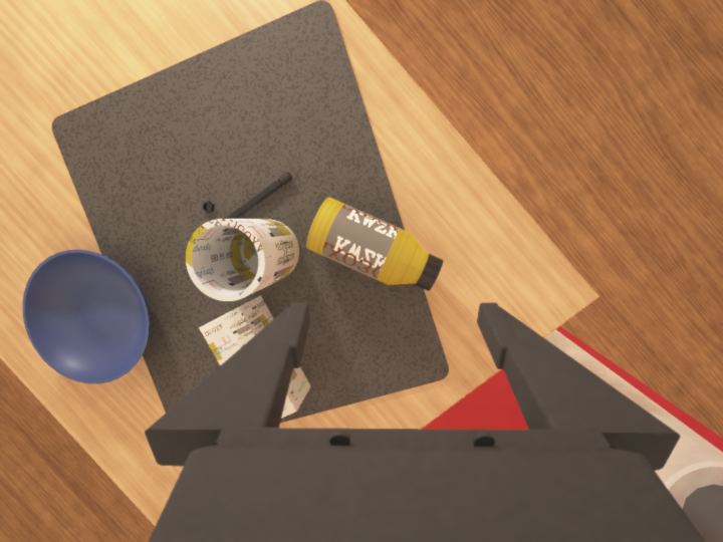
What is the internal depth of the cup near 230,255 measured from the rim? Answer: 3.5 inches
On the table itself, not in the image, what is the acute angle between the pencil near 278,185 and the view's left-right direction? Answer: 34 deg
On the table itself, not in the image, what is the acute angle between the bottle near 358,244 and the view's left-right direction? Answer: 24 deg
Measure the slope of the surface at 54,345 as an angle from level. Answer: 51 deg
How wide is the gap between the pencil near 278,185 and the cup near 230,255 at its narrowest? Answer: 0.5 inches
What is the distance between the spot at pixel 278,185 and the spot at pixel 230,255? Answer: 3.1 inches
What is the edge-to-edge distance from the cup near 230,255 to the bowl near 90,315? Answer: 3.6 inches
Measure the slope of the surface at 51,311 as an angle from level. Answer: 41 deg
